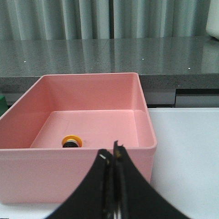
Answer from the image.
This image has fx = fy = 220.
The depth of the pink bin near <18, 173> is 30 centimetres.
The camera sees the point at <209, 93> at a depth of 59 centimetres.
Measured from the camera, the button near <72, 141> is 41 centimetres away.
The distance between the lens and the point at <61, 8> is 112 centimetres.
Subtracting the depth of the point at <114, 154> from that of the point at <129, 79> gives 46 centimetres.
